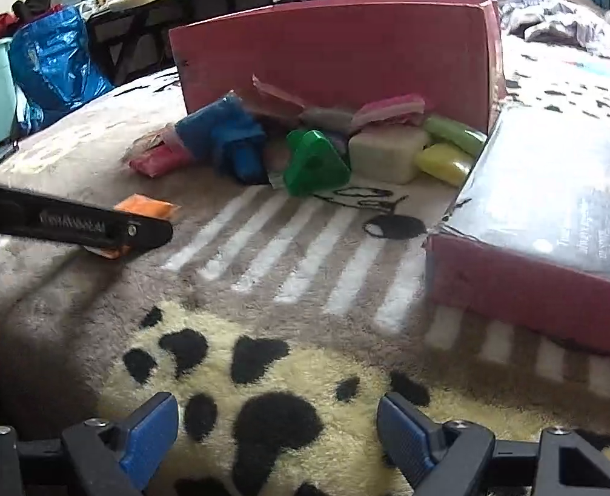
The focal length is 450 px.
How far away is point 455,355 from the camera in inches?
6.31

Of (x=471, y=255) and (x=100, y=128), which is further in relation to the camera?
(x=100, y=128)

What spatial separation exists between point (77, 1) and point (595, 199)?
1803mm

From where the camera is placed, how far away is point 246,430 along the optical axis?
0.147 metres

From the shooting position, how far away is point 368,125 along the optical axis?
11.55 inches

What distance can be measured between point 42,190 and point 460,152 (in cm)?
34.3

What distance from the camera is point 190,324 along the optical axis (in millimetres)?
192

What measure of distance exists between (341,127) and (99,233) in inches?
6.69

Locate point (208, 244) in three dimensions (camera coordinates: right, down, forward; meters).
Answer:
(-0.052, -0.002, 0.240)

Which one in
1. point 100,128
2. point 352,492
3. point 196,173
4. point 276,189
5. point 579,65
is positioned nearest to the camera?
point 352,492

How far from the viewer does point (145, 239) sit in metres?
0.228

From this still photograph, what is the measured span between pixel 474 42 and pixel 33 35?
126.7 cm

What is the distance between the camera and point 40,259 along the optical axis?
256 mm

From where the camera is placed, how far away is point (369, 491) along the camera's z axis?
0.410 ft

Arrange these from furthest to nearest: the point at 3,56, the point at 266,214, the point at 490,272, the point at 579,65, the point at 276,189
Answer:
the point at 3,56 > the point at 579,65 > the point at 276,189 > the point at 266,214 > the point at 490,272

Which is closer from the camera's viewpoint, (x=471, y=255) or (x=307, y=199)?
(x=471, y=255)

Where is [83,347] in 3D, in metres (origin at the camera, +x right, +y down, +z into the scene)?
(-0.103, 0.045, 0.189)

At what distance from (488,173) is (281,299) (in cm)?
12.0

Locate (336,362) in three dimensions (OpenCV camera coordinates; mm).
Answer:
(12, 43, 166)

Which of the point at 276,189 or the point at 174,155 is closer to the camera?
the point at 276,189

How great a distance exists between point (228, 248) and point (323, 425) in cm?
11.8

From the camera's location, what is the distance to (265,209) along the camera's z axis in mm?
264

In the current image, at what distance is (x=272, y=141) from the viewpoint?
31.8 cm
